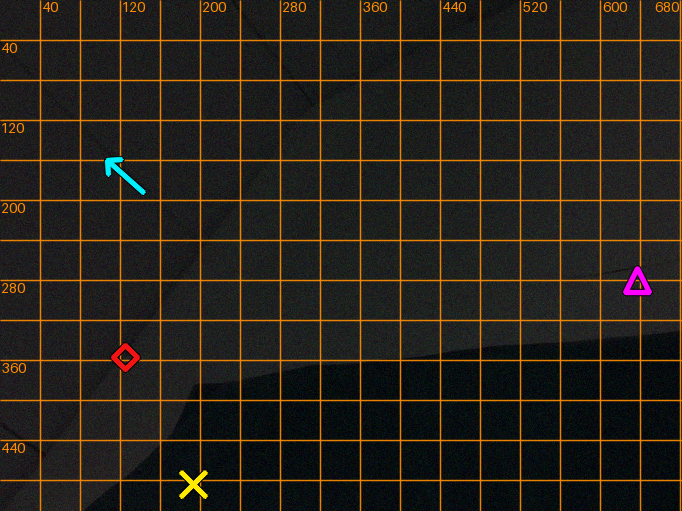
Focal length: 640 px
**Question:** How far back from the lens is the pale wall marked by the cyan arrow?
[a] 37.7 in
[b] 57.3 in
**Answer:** a

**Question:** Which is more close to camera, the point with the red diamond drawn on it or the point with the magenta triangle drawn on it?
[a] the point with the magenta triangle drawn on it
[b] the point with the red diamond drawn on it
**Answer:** a

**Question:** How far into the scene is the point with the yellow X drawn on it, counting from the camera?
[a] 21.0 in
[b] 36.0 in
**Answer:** a

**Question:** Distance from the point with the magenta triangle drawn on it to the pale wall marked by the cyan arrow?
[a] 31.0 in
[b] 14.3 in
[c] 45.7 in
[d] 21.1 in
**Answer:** a

